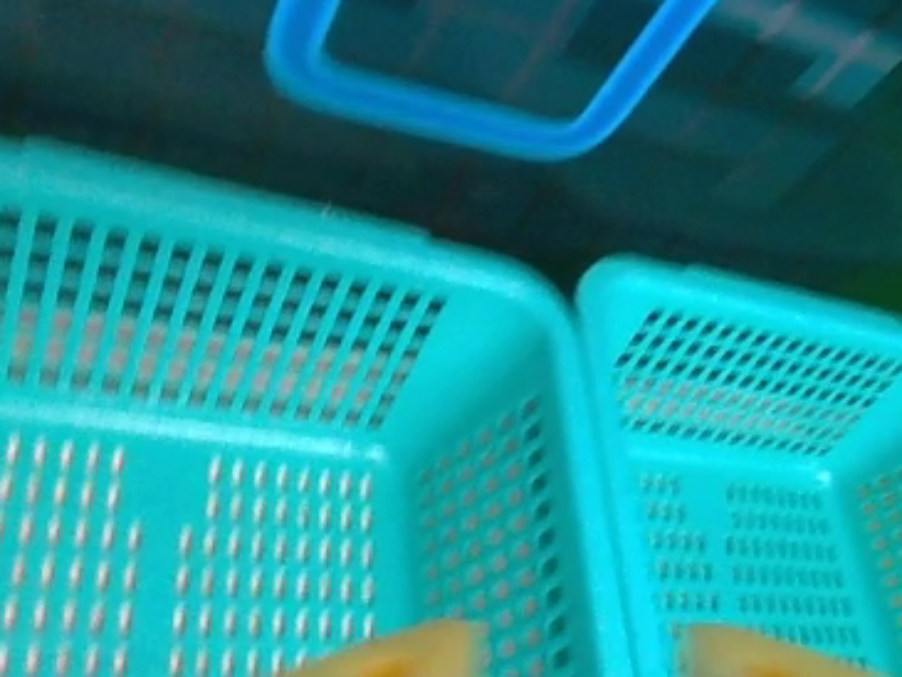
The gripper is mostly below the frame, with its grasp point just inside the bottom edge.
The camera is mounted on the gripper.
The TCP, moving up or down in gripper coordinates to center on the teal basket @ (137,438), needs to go 13.7 cm down.
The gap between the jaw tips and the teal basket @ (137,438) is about 32.5 cm.
